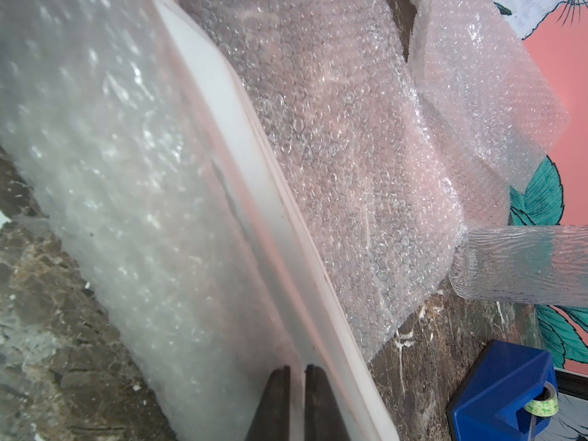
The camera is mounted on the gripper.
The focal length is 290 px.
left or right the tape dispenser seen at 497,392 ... right
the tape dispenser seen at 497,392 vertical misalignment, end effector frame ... down by 21 cm
